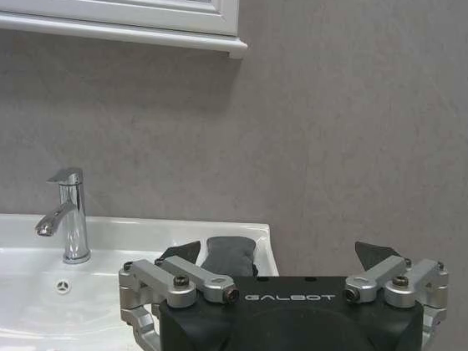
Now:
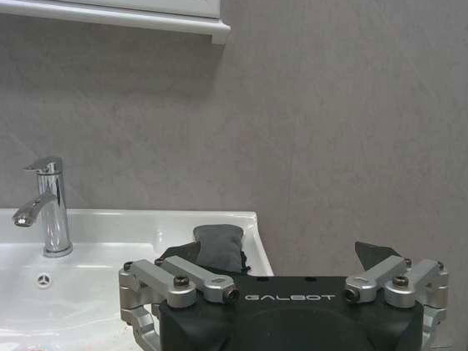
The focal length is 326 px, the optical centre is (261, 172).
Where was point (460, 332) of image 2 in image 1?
out of view
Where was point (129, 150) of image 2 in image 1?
[147, 161]
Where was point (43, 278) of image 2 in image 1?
[63, 284]
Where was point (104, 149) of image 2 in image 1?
[123, 159]
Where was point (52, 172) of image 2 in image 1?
[73, 183]
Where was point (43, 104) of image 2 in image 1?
[66, 116]
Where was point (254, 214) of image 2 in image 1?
[267, 226]
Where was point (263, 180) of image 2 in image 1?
[277, 192]
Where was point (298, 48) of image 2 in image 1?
[315, 63]
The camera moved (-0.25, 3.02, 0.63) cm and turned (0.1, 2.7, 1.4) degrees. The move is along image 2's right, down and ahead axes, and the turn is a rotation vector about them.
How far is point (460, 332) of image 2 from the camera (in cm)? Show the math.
Same point in image 1: out of view, so can't triangulate
Depth by eye ~ 93.1 cm
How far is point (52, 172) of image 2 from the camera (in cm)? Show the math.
Same point in image 1: (73, 183)
Lens distortion: small
Without the rotation = (73, 183) rotated by (-0.1, -2.7, -1.4) degrees = (52, 189)
Disparity in y = 189 - 172 = 17 px
Pixels from centre = 189 - 172 = 17 px
Depth = (focal length * move down - pixels from centre * move ahead) / disparity = (326 * 3.02 - 17 * 0.63) / 17 = (984.52 - 10.71) / 17 = 973.81 / 17 = 57.3 cm
